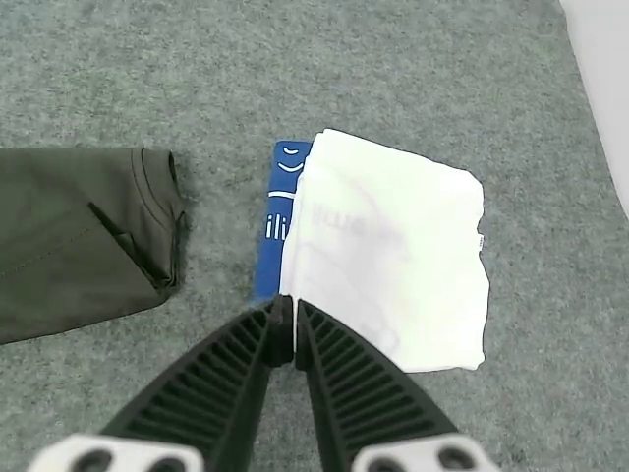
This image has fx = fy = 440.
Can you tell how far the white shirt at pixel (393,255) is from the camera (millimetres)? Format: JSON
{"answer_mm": 315}
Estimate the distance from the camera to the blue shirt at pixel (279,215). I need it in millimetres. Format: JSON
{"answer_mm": 338}
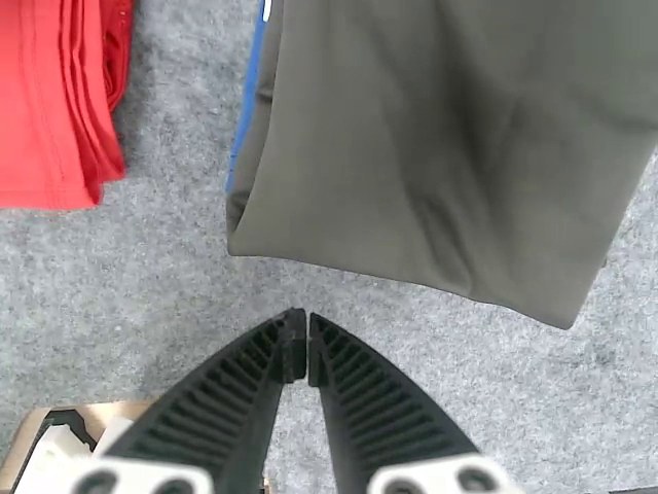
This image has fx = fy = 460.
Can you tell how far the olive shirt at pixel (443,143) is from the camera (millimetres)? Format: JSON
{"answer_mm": 186}
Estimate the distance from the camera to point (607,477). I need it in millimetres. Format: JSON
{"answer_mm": 311}
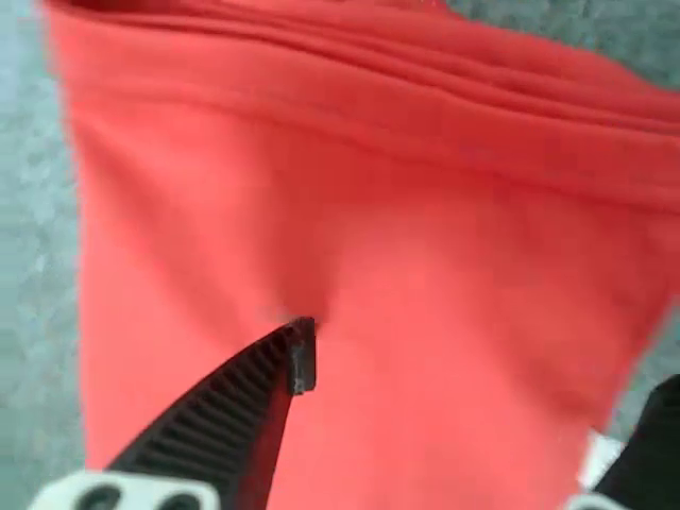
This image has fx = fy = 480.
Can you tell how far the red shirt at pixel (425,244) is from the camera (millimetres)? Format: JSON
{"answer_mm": 127}
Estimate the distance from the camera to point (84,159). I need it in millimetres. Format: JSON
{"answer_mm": 133}
